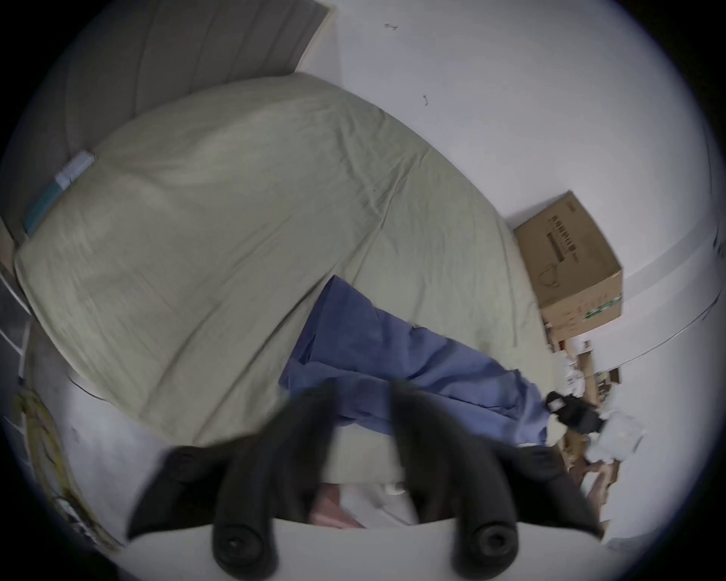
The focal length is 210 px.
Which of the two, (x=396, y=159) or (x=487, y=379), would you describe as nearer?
(x=487, y=379)

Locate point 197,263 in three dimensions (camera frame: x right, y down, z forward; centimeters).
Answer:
(-15.8, -2.7, 16.4)

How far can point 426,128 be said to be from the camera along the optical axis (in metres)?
0.792

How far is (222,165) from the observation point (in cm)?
21.8

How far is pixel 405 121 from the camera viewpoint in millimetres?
785

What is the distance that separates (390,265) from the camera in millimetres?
307

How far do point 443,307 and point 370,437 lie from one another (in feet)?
0.766

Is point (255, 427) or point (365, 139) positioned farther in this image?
point (365, 139)

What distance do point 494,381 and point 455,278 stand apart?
210mm

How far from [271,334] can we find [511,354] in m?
0.542

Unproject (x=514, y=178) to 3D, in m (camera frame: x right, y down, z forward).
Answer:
(0.817, -0.610, 0.871)

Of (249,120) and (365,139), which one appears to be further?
(365,139)

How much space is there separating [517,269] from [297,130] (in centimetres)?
93.6

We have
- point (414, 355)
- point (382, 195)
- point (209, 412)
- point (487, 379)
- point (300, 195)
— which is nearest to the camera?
point (209, 412)

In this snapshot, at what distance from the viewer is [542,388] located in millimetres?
546

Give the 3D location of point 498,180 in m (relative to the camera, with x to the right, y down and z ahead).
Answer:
(0.729, -0.600, 0.915)

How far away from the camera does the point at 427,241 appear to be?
39.6 cm

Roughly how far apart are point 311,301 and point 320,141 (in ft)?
1.106

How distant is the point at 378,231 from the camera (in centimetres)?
32.5

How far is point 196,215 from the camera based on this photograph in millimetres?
178

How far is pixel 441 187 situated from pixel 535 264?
76.4 centimetres

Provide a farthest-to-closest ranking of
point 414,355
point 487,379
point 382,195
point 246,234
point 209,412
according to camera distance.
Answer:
point 382,195, point 487,379, point 414,355, point 246,234, point 209,412

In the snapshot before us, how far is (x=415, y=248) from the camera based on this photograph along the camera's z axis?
0.362 m
